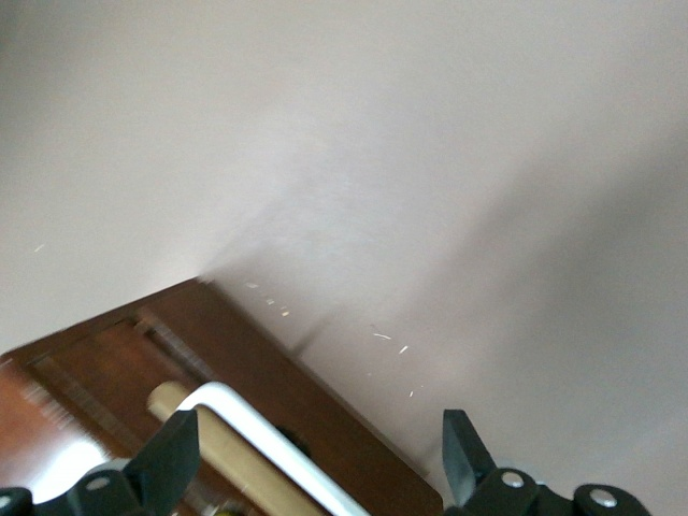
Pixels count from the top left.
Query: How far must the end effector travel sideways and vertically to aim directly at the handle located at (270, 435) in centimeters?
Result: left by 4.0, down by 6.1
Query: How much more must the gripper move forward for its fingers to be level with the handle located at (270, 435) in centimeters? Just the number.
Result: 10.3
